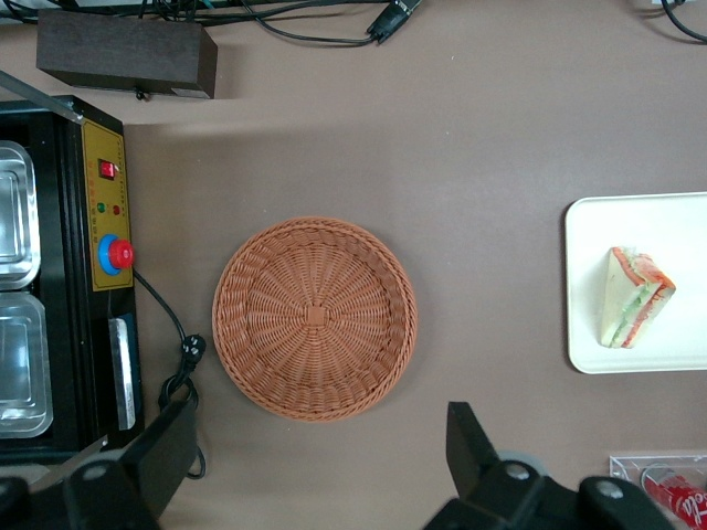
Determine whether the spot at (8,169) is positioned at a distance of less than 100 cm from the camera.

yes

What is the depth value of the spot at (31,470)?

53.2 cm

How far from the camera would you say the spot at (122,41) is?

58.6 cm

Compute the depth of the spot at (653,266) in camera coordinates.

58.9 cm

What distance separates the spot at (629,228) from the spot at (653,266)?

7.6 cm

